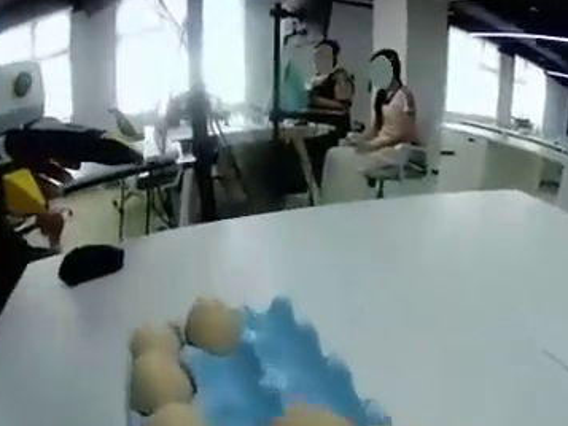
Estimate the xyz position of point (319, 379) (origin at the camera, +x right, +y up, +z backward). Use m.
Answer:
(0.023, -0.113, -0.207)

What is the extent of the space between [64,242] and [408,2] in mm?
4459

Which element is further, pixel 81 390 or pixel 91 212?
pixel 91 212

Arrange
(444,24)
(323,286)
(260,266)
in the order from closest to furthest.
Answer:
(323,286)
(260,266)
(444,24)

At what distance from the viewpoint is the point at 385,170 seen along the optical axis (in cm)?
209.6

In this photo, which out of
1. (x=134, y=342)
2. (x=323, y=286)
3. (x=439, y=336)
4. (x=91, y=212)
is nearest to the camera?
(x=134, y=342)

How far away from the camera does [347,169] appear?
2110mm

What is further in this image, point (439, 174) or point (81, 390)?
point (439, 174)

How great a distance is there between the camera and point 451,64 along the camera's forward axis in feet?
15.266

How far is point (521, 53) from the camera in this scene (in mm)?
4900

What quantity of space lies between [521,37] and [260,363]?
6.718 meters

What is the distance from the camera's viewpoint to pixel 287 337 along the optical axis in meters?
0.253

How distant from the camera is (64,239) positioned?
2463 millimetres

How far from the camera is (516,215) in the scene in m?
0.602

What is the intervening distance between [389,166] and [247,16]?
3274 millimetres

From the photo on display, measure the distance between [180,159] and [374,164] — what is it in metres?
1.698

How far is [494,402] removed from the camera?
0.191 m

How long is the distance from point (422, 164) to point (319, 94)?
2.916 feet

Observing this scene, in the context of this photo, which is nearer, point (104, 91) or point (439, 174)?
point (439, 174)

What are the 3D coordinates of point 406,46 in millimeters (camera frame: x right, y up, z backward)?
(1418, 2110, -3565)

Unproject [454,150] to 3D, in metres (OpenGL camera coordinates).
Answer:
(1.633, 0.676, -2.949)

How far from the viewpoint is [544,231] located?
527 millimetres

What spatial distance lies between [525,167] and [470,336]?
3433 millimetres
